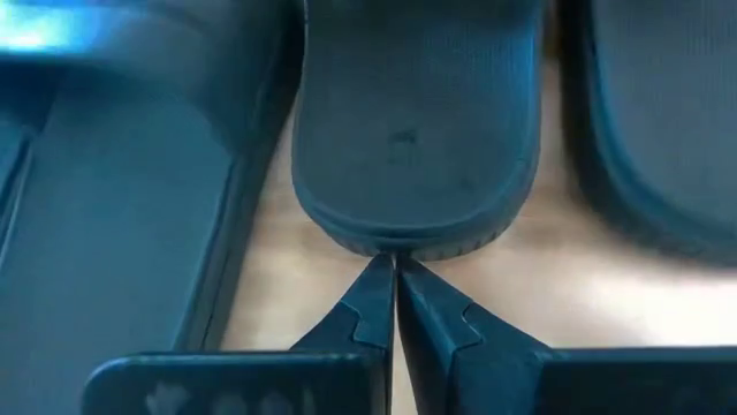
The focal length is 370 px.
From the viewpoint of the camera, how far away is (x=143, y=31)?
0.366ft

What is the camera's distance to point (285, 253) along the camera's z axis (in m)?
0.145

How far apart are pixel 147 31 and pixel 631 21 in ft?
0.498

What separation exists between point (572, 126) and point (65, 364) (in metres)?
0.190

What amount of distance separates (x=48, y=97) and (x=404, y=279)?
0.157 metres

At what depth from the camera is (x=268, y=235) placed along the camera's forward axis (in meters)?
0.148

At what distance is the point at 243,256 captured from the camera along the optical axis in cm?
13.4

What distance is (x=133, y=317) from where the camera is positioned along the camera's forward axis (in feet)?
0.386

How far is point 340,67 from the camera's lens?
0.119 m

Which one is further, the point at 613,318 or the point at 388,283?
the point at 613,318

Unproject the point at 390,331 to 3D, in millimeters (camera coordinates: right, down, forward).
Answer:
(4, 22, 67)

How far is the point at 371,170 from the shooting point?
10.9cm

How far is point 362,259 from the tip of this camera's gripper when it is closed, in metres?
0.033

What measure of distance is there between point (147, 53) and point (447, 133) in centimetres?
9.2

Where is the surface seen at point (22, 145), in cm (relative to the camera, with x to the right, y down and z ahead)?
(-13.3, -2.4, 14.3)

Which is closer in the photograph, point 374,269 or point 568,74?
point 374,269

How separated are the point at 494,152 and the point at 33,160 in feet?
0.547

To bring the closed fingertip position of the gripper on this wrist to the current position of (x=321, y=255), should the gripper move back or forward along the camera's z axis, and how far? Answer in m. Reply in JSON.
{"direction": "forward", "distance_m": 0.033}

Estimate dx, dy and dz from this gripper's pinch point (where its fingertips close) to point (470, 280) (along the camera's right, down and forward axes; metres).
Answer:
(0.025, 0.007, 0.021)

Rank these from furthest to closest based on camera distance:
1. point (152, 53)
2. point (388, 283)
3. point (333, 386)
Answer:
1. point (152, 53)
2. point (388, 283)
3. point (333, 386)

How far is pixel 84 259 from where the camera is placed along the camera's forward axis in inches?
4.97

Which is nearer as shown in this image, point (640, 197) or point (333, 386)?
point (333, 386)

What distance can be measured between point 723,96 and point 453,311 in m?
0.112

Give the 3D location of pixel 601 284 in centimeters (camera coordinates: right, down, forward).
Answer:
(7.8, 2.5, 12.3)

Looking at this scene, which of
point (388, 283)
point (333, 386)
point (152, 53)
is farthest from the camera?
point (152, 53)

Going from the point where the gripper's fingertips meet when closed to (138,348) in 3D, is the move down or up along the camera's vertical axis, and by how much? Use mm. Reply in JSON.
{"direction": "down", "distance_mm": 25}

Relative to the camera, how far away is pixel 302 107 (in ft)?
0.389
